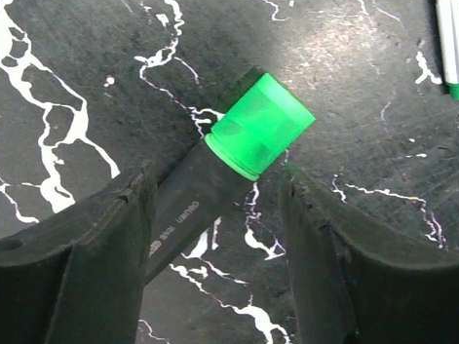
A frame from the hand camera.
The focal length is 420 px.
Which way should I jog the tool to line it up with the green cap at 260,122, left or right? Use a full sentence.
The side of the gripper that the green cap at 260,122 is on is the right.
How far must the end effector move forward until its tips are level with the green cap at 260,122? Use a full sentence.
The approach depth from the fingertips to the green cap at 260,122 is about 1.5 centimetres.
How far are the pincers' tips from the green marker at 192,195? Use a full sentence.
The green marker at 192,195 is located 2.5 centimetres from the end effector's fingertips.
